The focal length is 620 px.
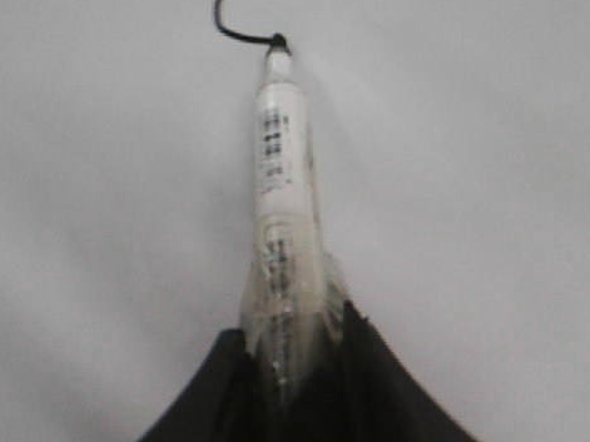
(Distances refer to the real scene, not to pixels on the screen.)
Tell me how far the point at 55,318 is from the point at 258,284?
16.1 cm

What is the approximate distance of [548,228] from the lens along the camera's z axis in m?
0.158

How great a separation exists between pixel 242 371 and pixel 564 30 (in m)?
0.111

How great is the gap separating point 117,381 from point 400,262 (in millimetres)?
138

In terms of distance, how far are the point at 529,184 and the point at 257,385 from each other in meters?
0.099

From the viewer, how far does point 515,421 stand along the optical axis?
0.574ft

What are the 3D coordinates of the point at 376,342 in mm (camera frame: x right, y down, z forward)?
(14, 21, 106)

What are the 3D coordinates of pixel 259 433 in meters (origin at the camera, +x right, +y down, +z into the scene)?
(-0.004, 0.027, 0.080)

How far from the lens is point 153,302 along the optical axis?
22.9 centimetres

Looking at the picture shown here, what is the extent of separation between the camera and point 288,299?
0.408 ft

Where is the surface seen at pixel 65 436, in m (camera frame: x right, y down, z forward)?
(-0.103, 0.097, 0.282)

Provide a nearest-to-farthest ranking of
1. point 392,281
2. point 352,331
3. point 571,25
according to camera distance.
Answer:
point 352,331, point 571,25, point 392,281

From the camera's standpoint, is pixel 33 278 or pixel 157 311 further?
pixel 33 278

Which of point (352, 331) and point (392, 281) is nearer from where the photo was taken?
point (352, 331)

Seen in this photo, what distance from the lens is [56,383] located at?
10.73 inches

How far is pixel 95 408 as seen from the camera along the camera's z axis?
26.5 cm

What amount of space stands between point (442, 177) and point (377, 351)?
7.8cm

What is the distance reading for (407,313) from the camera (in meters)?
0.181

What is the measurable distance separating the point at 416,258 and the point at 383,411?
9.4 centimetres

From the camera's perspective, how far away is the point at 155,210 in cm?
21.5

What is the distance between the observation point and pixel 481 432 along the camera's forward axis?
182 millimetres

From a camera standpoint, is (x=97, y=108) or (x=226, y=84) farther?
(x=97, y=108)

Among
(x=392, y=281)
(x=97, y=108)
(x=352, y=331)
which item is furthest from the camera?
(x=97, y=108)
